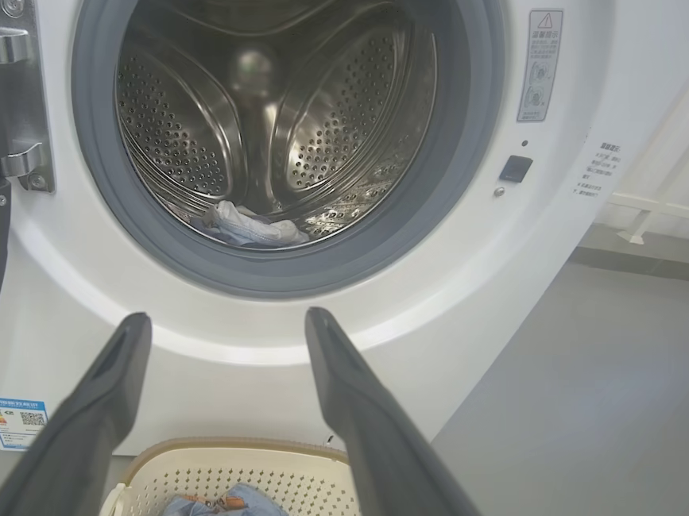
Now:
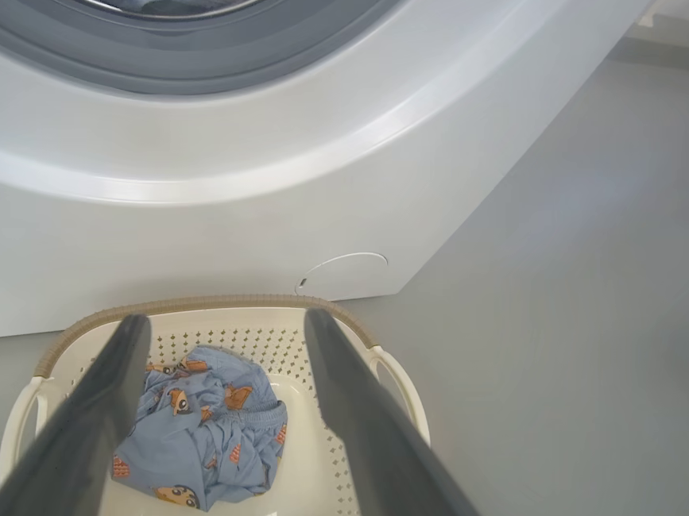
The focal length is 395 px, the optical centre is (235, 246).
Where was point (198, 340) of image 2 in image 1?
[239, 478]
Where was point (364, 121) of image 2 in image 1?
[379, 320]
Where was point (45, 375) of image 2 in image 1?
[127, 483]
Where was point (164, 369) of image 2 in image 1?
[206, 502]
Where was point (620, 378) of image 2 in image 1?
out of view
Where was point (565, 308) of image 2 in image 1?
[586, 500]
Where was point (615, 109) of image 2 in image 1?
[630, 309]
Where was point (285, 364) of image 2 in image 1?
[311, 515]
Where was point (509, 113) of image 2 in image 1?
[485, 324]
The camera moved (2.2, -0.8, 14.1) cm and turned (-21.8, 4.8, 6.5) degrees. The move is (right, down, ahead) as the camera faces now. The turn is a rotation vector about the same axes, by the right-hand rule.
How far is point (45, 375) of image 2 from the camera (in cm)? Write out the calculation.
Match in image 1: (127, 483)
Lens distortion: small
Corrected for the turn = (127, 483) rotated by (21.8, -4.8, -6.5) degrees = (125, 323)
Disparity in x = 125 - 45 = 80 px
Pixels from centre = 125 - 235 = -110 px
Depth = (focal length * move right - pixels from centre * move ahead) / disparity = (395 * 2.2 - (-110) * 14.1) / 80 = (869 - (-1551)) / 80 = 2420 / 80 = 30.2 cm
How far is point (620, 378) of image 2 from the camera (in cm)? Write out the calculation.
Match in image 1: out of view, so can't triangulate
Depth ~ 52.3 cm
